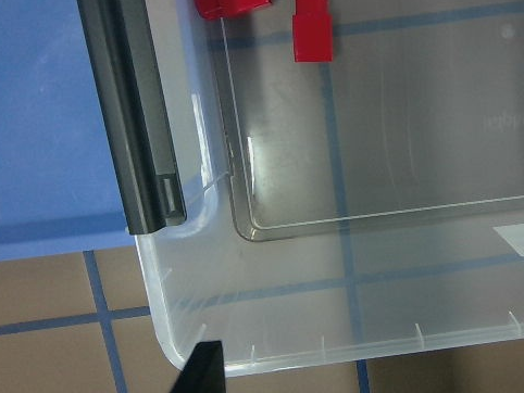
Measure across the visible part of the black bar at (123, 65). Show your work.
Actual span ≈ 3.2 cm
Endpoints: (92, 72), (155, 59)
Span in the image = sqrt((155 - 92)^2 + (72 - 59)^2) = 64 px
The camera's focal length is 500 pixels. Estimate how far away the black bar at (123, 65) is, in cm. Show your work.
Distance = focal length * actual span / span in the image = 500 * 3.2 / 64 = 25.0 cm
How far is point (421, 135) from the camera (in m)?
0.46
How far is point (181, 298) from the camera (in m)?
0.32
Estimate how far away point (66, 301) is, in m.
0.47
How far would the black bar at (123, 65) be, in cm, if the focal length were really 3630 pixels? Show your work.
Distance = focal length * actual span / span in the image = 3630 * 3.2 / 64 = 181.5 cm
